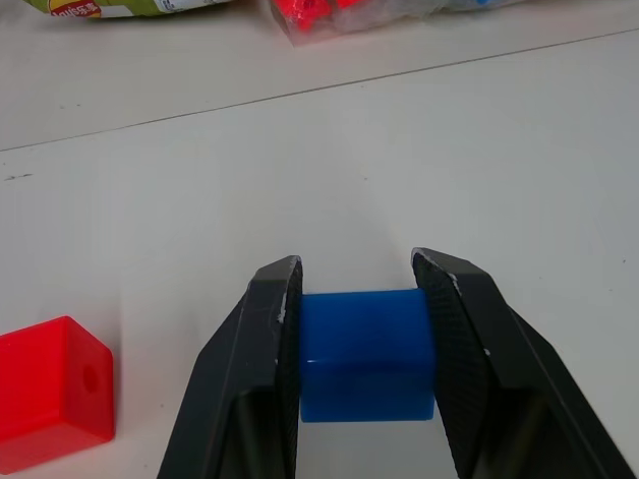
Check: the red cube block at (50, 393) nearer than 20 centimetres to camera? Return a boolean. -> true
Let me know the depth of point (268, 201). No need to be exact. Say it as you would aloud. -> seventeen centimetres
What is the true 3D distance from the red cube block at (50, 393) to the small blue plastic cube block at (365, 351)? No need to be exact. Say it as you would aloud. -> eight centimetres
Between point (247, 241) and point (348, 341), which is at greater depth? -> point (247, 241)
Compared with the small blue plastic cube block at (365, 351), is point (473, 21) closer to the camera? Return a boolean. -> false
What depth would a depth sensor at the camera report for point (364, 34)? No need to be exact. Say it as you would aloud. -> twenty-five centimetres
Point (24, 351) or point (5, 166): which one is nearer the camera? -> point (24, 351)
